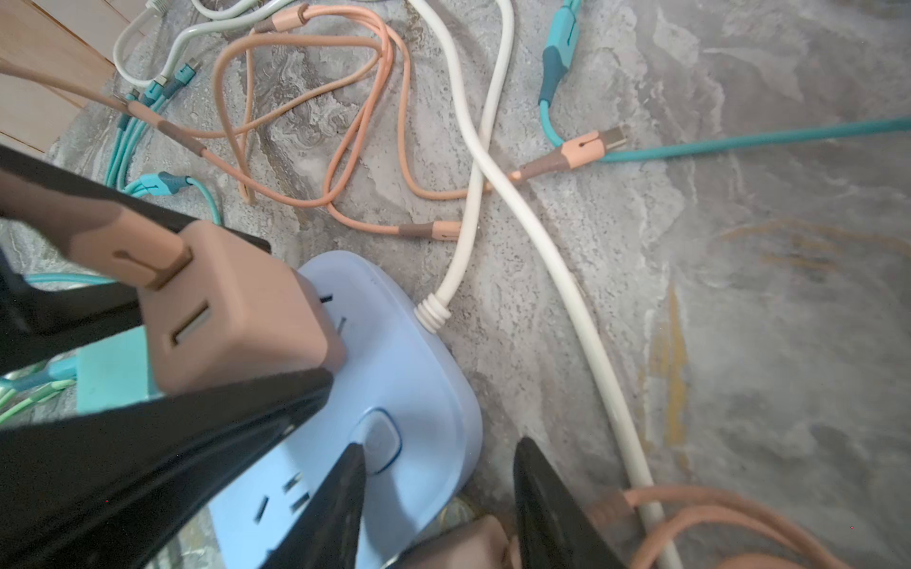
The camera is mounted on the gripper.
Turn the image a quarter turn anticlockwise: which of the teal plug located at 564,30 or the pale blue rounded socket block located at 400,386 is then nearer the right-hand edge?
the pale blue rounded socket block
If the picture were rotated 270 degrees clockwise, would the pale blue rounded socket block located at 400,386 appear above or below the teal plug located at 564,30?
below
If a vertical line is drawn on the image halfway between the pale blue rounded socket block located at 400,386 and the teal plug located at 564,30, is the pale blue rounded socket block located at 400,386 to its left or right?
left
